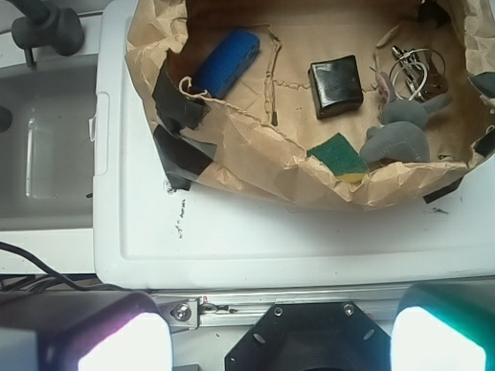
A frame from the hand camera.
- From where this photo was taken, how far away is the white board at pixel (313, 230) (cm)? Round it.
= 29
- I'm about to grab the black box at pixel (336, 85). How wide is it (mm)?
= 43
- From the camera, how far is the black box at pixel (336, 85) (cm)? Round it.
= 28
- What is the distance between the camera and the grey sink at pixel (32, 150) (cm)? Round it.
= 32
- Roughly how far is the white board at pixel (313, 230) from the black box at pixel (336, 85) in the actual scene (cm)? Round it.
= 13
